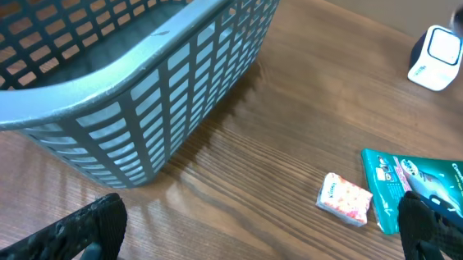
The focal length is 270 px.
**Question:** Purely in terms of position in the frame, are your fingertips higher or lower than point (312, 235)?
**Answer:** higher

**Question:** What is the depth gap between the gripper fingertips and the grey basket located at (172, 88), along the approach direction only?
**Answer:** 5.4 in

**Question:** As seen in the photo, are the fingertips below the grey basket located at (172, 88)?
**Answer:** yes

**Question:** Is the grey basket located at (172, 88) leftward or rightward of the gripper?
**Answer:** left

